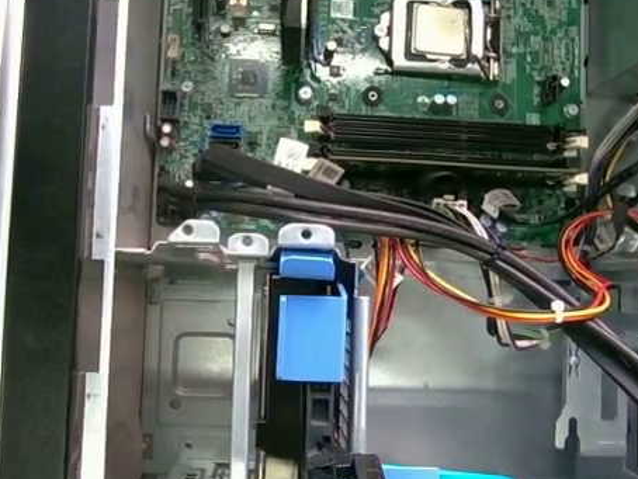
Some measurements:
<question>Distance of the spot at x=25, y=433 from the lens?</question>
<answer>14.4 centimetres.</answer>
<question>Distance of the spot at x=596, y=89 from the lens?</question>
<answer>33.5 centimetres.</answer>
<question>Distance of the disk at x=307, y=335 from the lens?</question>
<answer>16.8 centimetres.</answer>
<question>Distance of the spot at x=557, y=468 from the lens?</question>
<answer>32.7 centimetres.</answer>
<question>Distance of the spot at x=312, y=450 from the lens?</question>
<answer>17.0 centimetres.</answer>
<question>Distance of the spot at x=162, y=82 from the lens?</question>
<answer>31.0 centimetres.</answer>
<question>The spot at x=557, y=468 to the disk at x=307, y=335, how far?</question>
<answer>24.1 centimetres.</answer>
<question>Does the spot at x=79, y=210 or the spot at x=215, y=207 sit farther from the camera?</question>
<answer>The spot at x=215, y=207.</answer>
